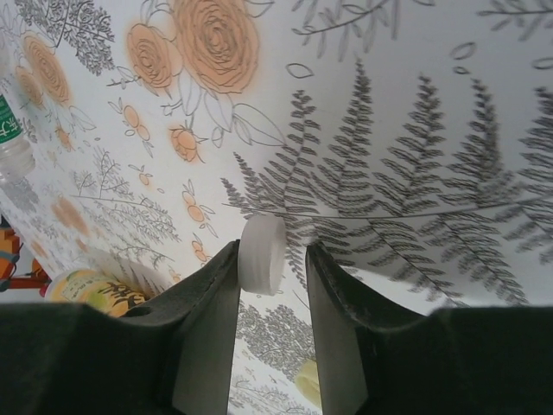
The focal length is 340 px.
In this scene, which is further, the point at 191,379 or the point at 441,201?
the point at 441,201

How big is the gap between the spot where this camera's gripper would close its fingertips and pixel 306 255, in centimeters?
1.4

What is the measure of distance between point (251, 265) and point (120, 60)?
11.3 centimetres

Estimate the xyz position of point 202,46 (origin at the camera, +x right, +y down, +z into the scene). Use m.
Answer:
(-0.028, -0.059, 0.124)

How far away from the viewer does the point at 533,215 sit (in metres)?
0.089

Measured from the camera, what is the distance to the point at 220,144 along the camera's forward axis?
0.486ft

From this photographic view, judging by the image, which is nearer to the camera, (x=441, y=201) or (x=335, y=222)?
(x=441, y=201)

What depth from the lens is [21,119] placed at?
276mm

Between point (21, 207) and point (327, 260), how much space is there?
0.499 meters

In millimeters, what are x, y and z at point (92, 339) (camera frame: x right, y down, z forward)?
(-20, 14, 36)

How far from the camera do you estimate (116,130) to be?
7.68 inches

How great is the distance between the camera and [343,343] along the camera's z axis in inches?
2.66

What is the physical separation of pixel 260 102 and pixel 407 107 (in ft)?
0.171

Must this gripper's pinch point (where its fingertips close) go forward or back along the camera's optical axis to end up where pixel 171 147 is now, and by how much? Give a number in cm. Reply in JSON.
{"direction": "forward", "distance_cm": 2.2}

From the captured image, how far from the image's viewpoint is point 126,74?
161 mm

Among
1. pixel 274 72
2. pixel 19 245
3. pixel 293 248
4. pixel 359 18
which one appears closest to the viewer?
pixel 359 18

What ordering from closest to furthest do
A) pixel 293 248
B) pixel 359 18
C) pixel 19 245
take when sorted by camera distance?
pixel 359 18
pixel 293 248
pixel 19 245

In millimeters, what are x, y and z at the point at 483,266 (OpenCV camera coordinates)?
(64, 19, 106)

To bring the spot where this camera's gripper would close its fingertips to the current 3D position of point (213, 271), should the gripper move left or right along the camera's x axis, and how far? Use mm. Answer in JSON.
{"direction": "left", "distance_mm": 18}

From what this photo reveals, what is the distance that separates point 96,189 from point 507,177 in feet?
0.873

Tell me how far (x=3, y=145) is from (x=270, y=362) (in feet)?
0.788

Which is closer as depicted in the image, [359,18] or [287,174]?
[359,18]

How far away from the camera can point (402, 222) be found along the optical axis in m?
0.115

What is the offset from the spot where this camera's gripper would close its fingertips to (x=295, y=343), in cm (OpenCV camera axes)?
(1.3, 6.5, 5.7)

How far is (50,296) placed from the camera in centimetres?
35.2

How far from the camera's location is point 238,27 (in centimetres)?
11.1
